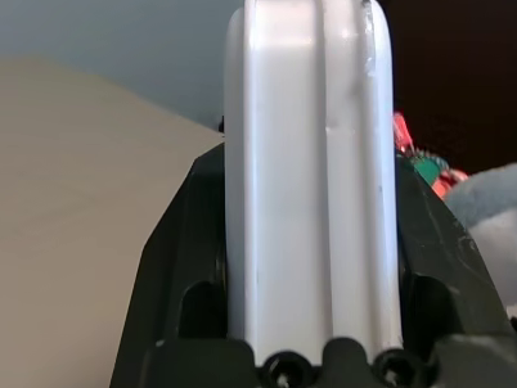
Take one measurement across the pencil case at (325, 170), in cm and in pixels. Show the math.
Physical size ≈ 2.8 cm
Endpoints: (225, 174), (392, 169)
Size in the image = √((392 − 225)² + (174 − 169)²) = 167 px
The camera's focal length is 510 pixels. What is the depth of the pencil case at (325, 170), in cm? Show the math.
Distance from the camera = focal length × physical size / size in the image = 510 × 2.8 / 167 = 8.6 cm
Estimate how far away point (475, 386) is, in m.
0.06
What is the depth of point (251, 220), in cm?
8.4
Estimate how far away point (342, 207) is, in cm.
8.3
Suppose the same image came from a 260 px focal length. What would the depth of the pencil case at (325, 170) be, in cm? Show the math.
Distance from the camera = focal length × physical size / size in the image = 260 × 2.8 / 167 = 4.4 cm
